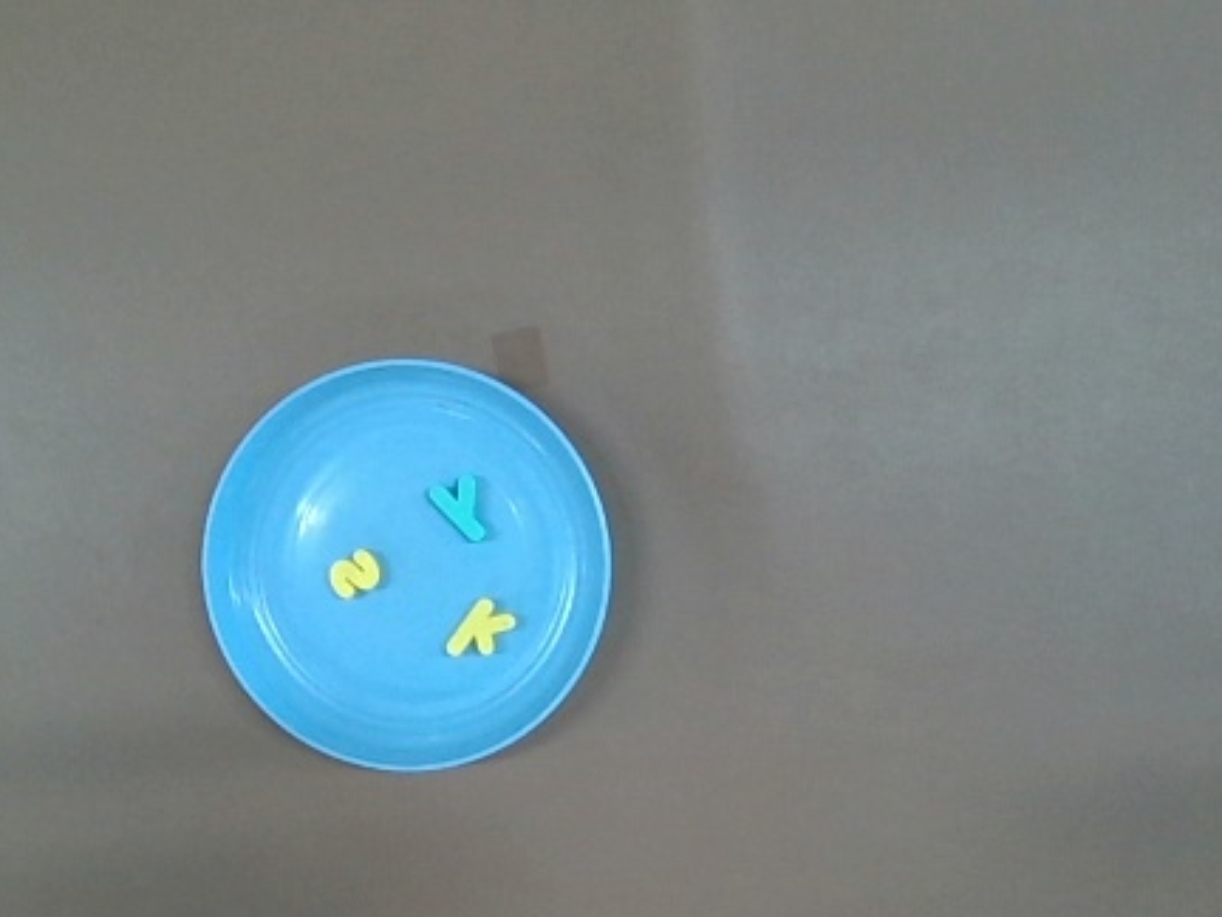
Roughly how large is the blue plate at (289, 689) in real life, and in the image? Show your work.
Real size ~ 19.9 cm
Edge pixels: (407, 360), (407, 771)
Apparent size = 771 - 360 = 411 px
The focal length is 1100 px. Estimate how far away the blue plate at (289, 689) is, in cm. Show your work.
Depth = focal length * real size / apparent size = 1100 * 19.9 / 411 = 53.3 cm
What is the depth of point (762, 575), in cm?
54.4
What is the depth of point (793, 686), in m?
0.547
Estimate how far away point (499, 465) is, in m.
0.539
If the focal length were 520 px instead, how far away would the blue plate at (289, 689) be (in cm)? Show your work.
Depth = focal length * real size / apparent size = 520 * 19.9 / 411 = 25.2 cm
